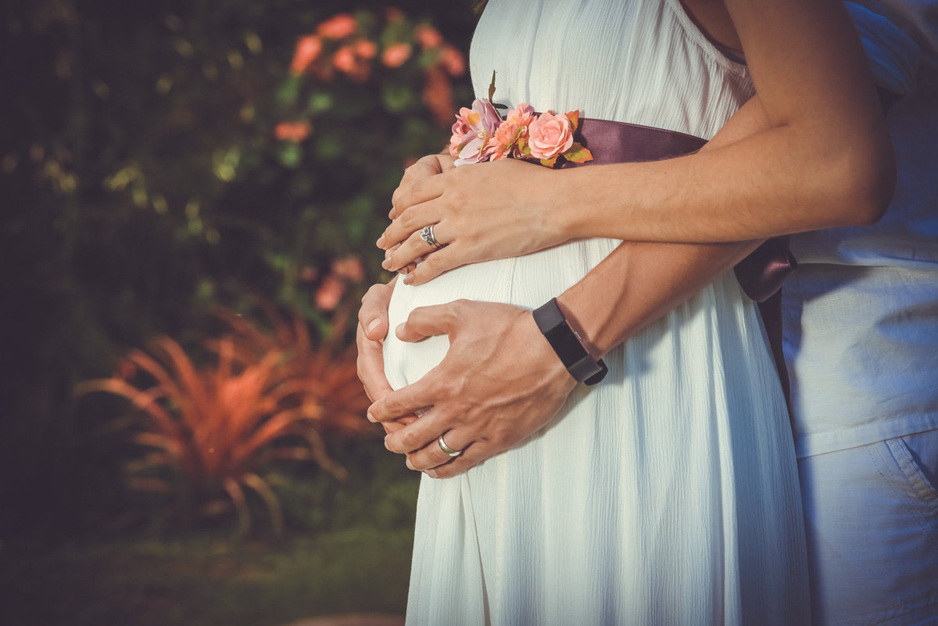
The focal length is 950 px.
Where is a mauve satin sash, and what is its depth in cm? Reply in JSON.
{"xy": [679, 144], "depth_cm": 74.3}
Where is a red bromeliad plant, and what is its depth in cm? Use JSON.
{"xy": [236, 413], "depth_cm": 203.8}
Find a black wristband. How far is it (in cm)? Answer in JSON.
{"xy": [567, 344], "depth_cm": 70.5}
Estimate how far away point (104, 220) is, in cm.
222.0
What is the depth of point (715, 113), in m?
0.755
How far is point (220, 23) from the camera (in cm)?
229.9
